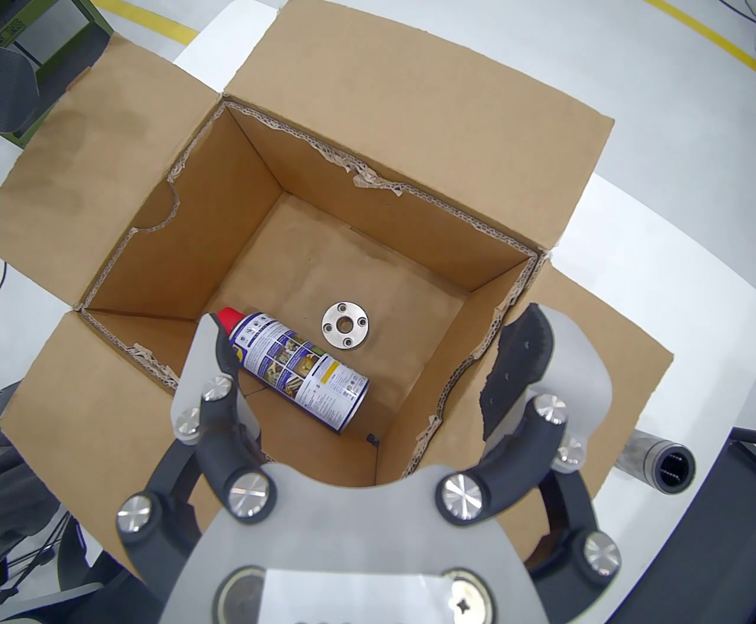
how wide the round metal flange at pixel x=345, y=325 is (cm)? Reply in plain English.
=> The span of the round metal flange at pixel x=345, y=325 from edge to edge is 5.7 cm.
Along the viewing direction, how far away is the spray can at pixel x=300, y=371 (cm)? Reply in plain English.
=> The camera is separated from the spray can at pixel x=300, y=371 by 29.0 cm.
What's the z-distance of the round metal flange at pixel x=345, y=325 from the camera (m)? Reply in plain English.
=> Along the camera's viewing axis, the round metal flange at pixel x=345, y=325 is 0.351 m out.
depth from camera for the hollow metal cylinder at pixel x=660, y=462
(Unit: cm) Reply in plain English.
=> From the lens, the hollow metal cylinder at pixel x=660, y=462 is about 24.9 cm away.
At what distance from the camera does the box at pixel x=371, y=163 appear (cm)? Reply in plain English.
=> The distance from the camera to the box at pixel x=371, y=163 is 22.1 cm.
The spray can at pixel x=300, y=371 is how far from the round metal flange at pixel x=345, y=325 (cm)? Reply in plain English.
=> A straight line from the round metal flange at pixel x=345, y=325 to the spray can at pixel x=300, y=371 would be 8.5 cm long.
